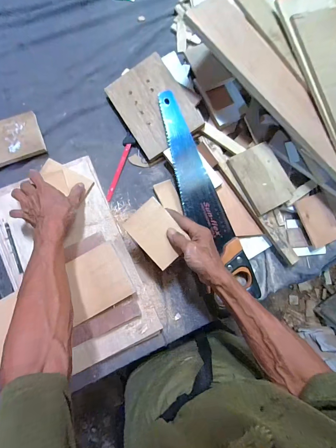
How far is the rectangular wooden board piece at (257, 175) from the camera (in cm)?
52.3
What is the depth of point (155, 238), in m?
0.446
